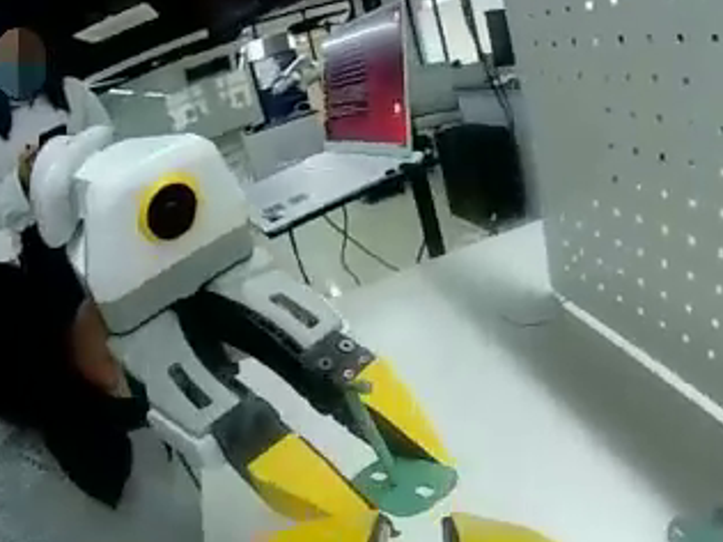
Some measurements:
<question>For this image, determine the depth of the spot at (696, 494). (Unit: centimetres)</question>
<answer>roughly 22.6 cm</answer>
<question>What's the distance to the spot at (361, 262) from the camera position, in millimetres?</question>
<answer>roughly 2690 mm</answer>
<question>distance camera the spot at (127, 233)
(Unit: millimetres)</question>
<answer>roughly 164 mm</answer>
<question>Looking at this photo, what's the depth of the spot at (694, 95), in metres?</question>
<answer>roughly 0.216 m</answer>
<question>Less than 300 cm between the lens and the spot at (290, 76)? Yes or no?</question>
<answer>no</answer>
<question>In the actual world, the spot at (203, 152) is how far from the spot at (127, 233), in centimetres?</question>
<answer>roughly 4.2 cm</answer>
